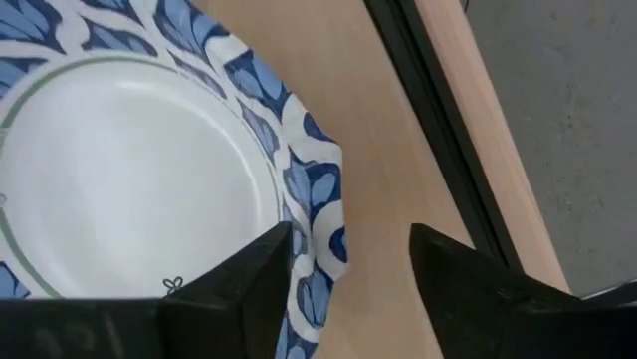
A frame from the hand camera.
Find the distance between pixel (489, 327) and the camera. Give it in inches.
2.5 inches.
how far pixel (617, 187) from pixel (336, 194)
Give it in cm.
128.6 centimeters.
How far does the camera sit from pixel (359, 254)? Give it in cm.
14.4 centimeters.
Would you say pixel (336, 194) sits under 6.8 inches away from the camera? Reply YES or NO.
YES.
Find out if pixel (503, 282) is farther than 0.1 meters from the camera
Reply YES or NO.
NO.
